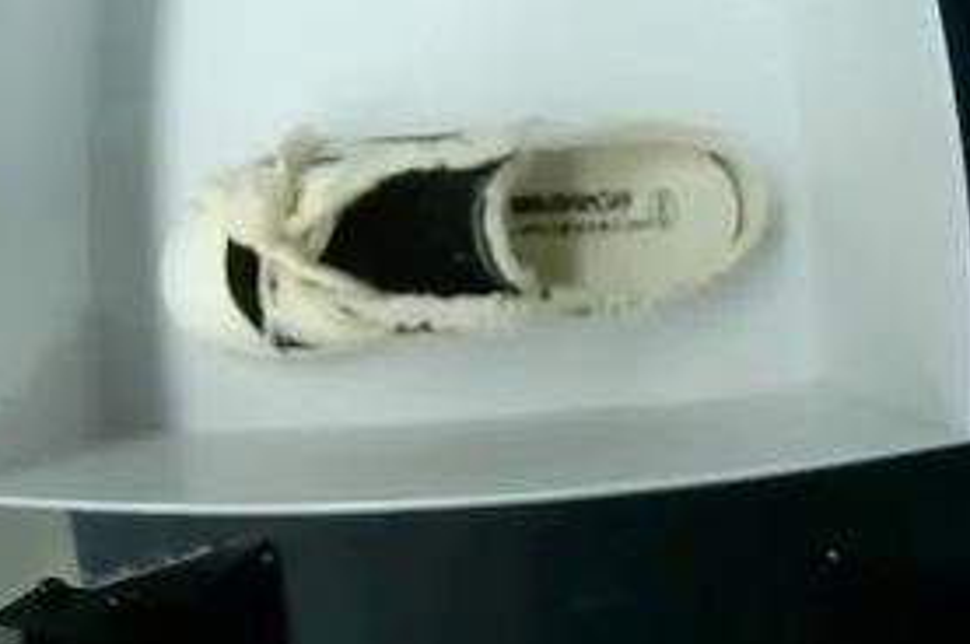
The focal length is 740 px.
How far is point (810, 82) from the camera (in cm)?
32.1
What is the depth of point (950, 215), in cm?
21.1
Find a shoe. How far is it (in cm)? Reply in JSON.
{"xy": [327, 243], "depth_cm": 28.0}
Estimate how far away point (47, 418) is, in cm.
28.8
